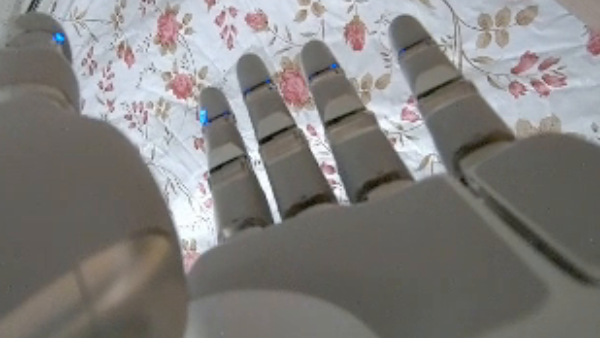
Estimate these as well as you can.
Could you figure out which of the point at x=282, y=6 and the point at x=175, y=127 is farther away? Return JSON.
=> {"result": "point at x=175, y=127"}
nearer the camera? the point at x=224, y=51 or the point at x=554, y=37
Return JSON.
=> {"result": "point at x=554, y=37"}
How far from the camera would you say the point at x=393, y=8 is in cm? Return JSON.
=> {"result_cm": 60.9}
